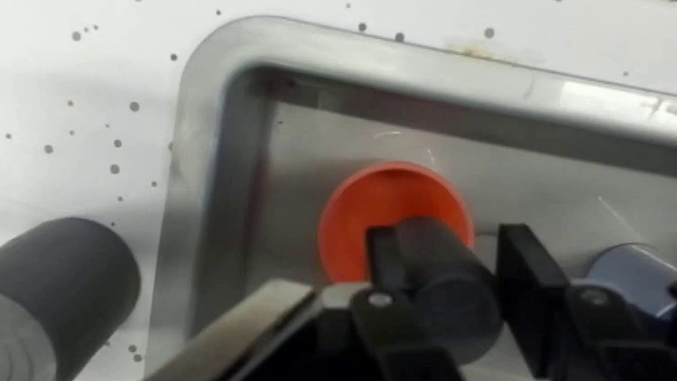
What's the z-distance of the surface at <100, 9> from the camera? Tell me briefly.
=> 21.6 centimetres.
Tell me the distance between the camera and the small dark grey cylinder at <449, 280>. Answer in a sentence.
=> The small dark grey cylinder at <449, 280> sits about 14.7 centimetres away.
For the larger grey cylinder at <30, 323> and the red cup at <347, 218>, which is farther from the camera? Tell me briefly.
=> The red cup.
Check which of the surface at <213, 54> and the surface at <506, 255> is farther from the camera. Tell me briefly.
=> The surface at <213, 54> sits farther back.
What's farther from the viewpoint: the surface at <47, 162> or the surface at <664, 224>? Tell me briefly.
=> The surface at <664, 224>, it's more distant.
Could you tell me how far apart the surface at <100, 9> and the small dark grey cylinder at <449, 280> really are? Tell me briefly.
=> Approximately 14.6 centimetres.
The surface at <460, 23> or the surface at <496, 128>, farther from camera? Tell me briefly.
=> It's the surface at <496, 128>.
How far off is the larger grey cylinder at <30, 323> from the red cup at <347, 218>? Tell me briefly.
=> Just about 10.5 centimetres.
